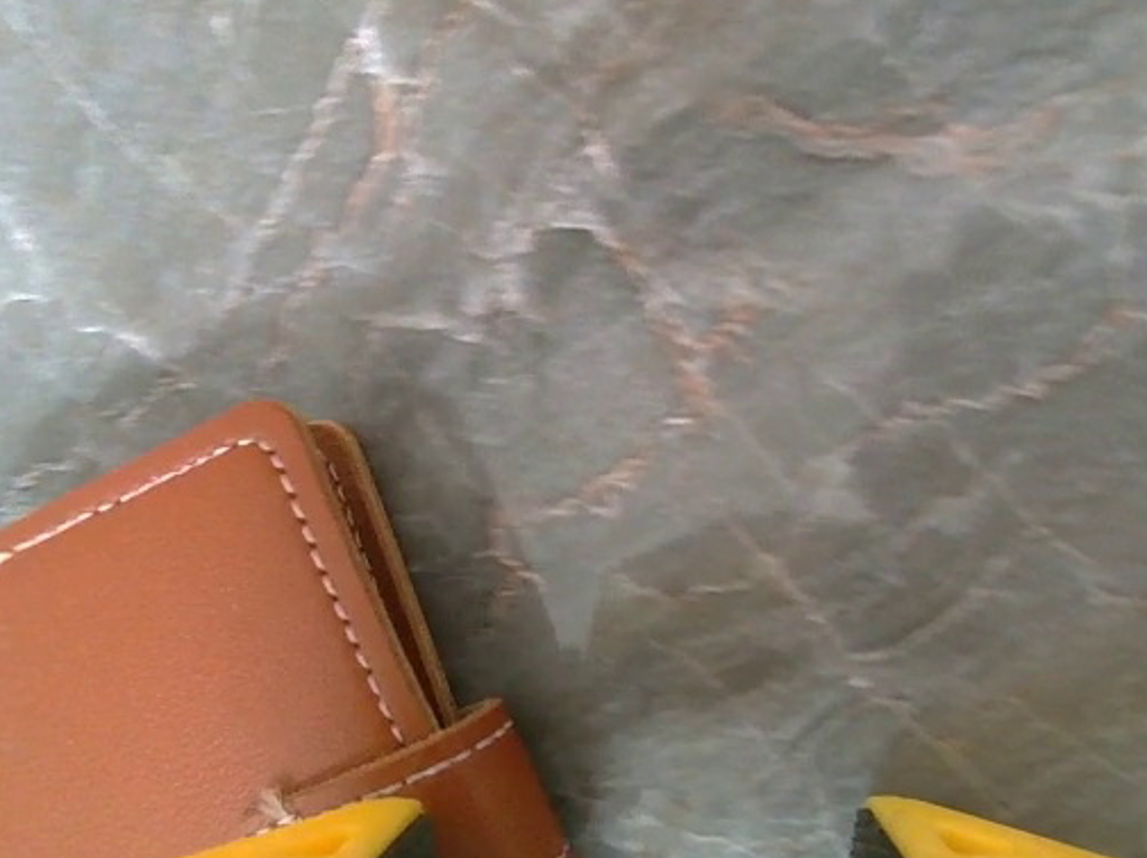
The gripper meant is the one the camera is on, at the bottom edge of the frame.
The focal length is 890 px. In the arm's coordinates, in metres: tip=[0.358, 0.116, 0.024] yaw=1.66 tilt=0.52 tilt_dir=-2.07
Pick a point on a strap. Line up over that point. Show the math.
Strap: at (448, 795)
Spot straight below the gripper: (676, 797)
Gap right in the picture ≈ -0.020 m
Gap up in the picture ≈ 0.004 m
Picture right, in the arm's axes = (cos(yaw), sin(yaw)) = (cos(1.66), sin(1.66)) = (-0.089, 0.996)
Picture up, in the arm's axes = (-sin(yaw), cos(yaw)) = (-0.996, -0.089)
Move = gap right * picture right + gap up * picture up = -0.020 * (-0.089, 0.996) + 0.004 * (-0.996, -0.089) = (-0.002, -0.020) m
New position = tip + move = (0.358, 0.116) + (-0.002, -0.020) = (0.356, 0.096) m
Length of the move = sqrt((-0.002)^2 + (-0.020)^2) = 0.02010 m
Lined up before the move (within 0.02 m)? 0.02010 >= 0.02, so no
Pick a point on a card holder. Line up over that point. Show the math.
Card holder: at (130, 648)
Spot straight below the gripper: (676, 797)
Gap right in the picture ≈ -0.061 m
Gap up in the picture ≈ 0.016 m
Picture right, in the arm's axes = (cos(yaw), sin(yaw)) = (cos(1.66), sin(1.66)) = (-0.089, 0.996)
Picture up, in the arm's axes = (-sin(yaw), cos(yaw)) = (-0.996, -0.089)
Move = gap right * picture right + gap up * picture up = -0.061 * (-0.089, 0.996) + 0.016 * (-0.996, -0.089) = (-0.011, -0.062) m
New position = tip + move = (0.358, 0.116) + (-0.011, -0.062) = (0.347, 0.054) m
Length of the move = sqrt((-0.011)^2 + (-0.062)^2) = 0.063 m
Lined up before the move (within 0.02 m)? 0.063 >= 0.02, so no
